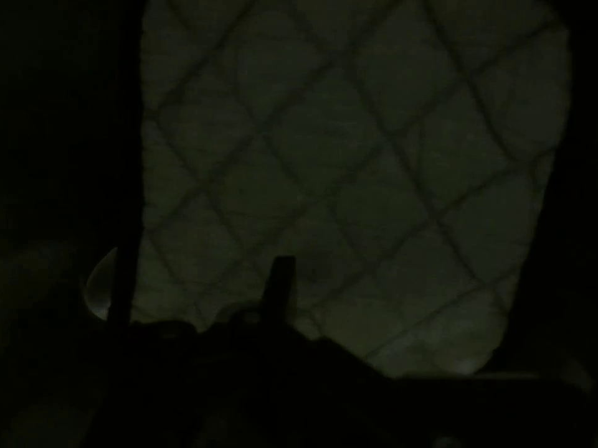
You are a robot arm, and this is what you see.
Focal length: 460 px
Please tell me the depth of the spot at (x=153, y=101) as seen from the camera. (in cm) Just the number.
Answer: 16.0
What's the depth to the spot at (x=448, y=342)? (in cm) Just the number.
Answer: 17.5
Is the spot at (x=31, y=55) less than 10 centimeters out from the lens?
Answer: No.
